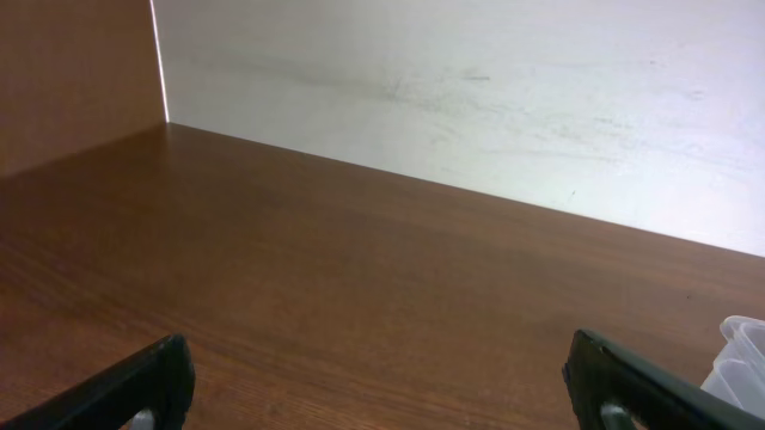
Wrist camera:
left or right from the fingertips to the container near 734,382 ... Right
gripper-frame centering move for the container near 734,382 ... Right: 21.9 cm and down: 12.7 cm
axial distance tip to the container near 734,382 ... 9.9 cm
